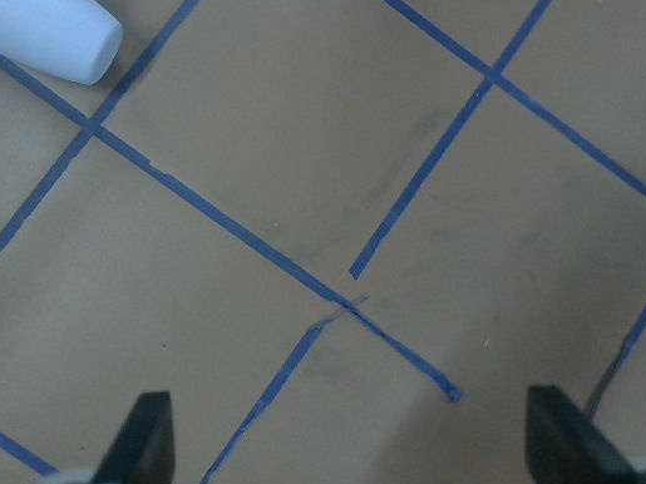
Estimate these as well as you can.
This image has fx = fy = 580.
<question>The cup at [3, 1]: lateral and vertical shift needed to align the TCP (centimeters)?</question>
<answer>21.9 left, then 16.3 up</answer>
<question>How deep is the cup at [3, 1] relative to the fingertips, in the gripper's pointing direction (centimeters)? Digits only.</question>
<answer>25.3</answer>
